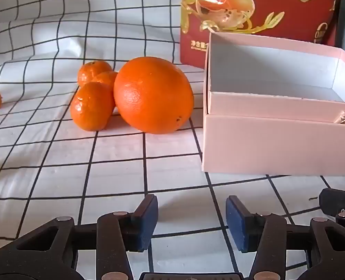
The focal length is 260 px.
Prompt: which of the pink box @ (293, 151) and pixel (276, 44) does the camera see from farther away
Response: Pixel (276, 44)

Prompt: Kindly provide the distance between pixel (224, 190) and the pink box @ (293, 151). Report lengths in centimeters. A rough figure will do. Spell it out.
Response: Six centimetres

Prompt: Estimate the distance between the camera and pixel (185, 252). Report lengths in centimeters. A rough figure will do. Spell it out.
Response: Fourteen centimetres

